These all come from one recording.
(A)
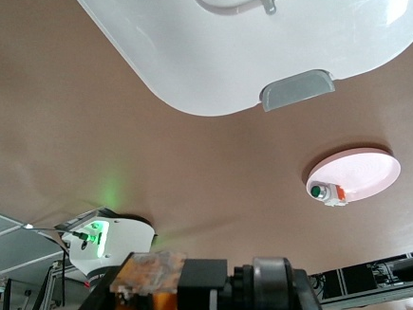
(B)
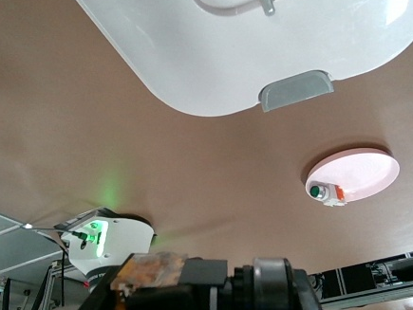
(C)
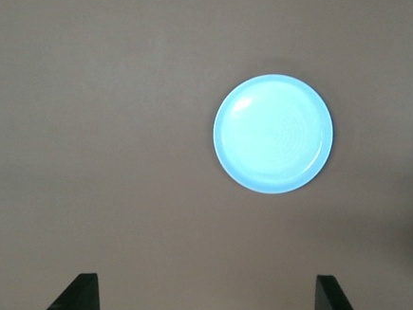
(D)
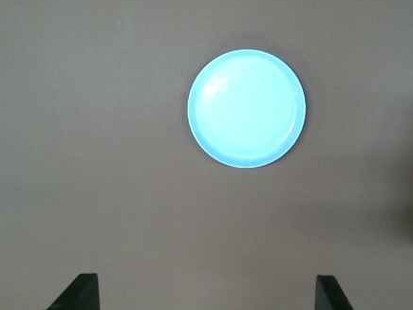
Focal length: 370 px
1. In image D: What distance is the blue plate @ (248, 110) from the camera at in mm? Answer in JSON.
{"value_mm": 588}
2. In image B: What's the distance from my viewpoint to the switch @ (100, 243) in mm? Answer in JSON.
{"value_mm": 815}
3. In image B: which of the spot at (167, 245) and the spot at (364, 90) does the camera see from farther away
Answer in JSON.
{"value": "spot at (167, 245)"}
